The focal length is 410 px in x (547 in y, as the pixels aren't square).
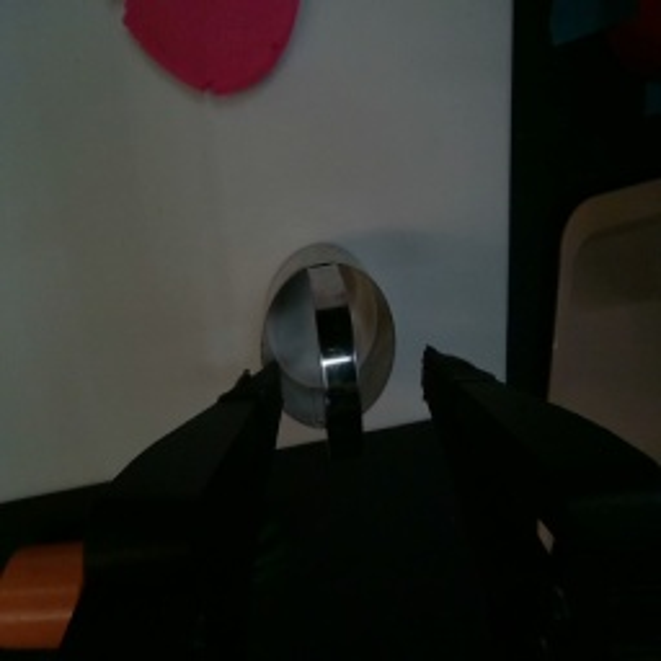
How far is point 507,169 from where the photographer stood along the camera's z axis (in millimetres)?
199

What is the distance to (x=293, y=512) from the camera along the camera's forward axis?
230 millimetres

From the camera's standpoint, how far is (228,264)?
0.647 feet

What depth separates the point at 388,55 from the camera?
0.605 feet

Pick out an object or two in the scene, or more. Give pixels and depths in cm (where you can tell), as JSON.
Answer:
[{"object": "white cutting board", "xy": [156, 259], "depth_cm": 19.2}, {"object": "dough", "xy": [213, 32]}]

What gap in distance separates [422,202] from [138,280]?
14.1 centimetres

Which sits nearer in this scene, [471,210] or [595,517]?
[595,517]

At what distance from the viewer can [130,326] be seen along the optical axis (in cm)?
19.7

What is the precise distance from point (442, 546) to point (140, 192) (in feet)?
0.732

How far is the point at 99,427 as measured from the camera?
205 mm

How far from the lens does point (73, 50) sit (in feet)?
0.563

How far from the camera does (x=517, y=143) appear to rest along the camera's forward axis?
0.197 meters

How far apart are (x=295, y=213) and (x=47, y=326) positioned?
12.6 centimetres

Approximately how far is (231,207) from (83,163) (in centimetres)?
6.6

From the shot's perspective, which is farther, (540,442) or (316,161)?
(316,161)

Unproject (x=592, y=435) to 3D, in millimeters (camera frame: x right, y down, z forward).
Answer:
(55, 16, 83)

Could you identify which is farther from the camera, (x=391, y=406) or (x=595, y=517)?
(x=391, y=406)

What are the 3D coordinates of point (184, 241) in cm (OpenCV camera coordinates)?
(-6.8, -3.2, 19.2)
